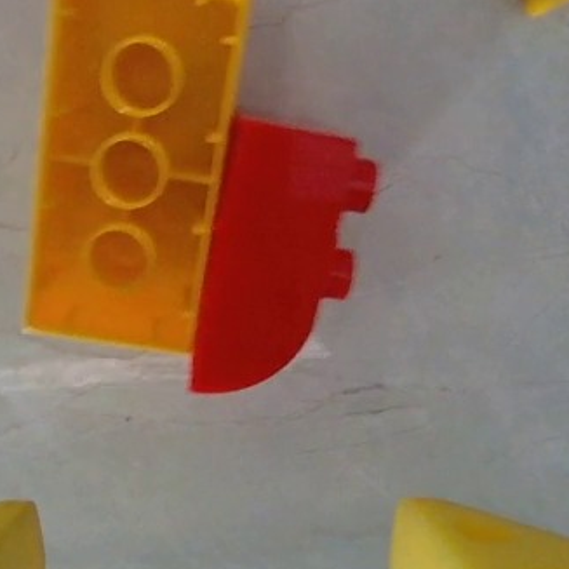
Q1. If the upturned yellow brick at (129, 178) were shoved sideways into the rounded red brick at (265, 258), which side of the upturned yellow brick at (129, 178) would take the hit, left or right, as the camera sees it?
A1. Right.

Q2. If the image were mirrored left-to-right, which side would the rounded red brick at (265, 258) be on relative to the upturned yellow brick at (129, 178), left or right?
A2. Left.

